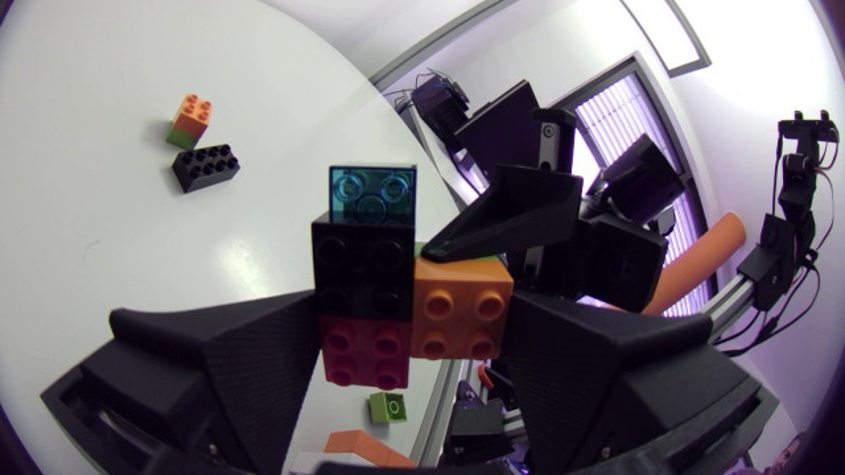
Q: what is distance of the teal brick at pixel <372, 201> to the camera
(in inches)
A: 3.9 in.
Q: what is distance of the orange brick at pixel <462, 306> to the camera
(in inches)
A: 3.8 in.
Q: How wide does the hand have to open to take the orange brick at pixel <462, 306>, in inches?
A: 1.2 in.
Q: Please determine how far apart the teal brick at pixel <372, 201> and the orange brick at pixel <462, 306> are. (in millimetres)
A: 46 mm.
